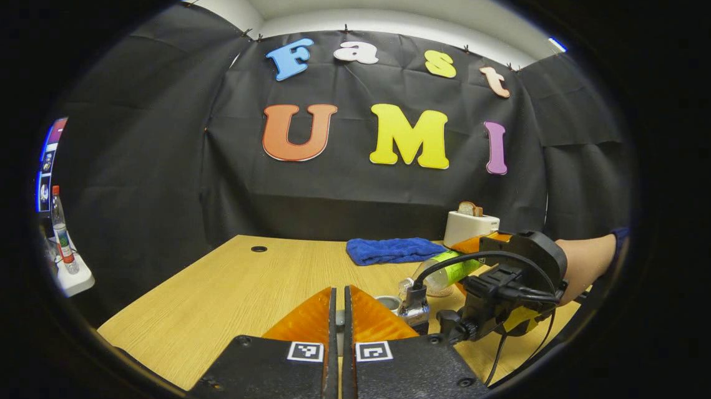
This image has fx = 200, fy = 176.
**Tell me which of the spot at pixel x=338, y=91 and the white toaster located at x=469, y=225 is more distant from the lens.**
the spot at pixel x=338, y=91

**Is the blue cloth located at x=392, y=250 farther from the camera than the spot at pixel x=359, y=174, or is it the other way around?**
the spot at pixel x=359, y=174

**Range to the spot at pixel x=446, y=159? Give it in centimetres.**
75.7 cm

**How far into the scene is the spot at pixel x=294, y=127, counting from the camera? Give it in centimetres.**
73.2 cm

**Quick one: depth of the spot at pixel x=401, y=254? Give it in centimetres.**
55.5 cm

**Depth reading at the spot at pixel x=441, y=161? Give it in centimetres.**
75.5 cm

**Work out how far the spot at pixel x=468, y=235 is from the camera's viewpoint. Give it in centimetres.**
57.7 cm

